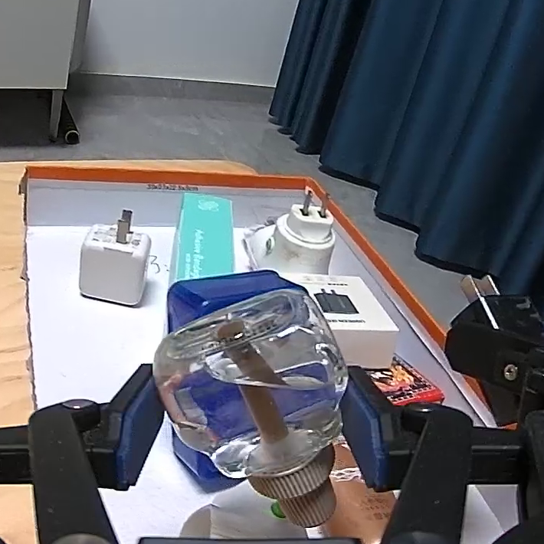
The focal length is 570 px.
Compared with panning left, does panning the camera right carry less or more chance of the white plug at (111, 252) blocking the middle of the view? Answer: less
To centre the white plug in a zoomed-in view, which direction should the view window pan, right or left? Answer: left
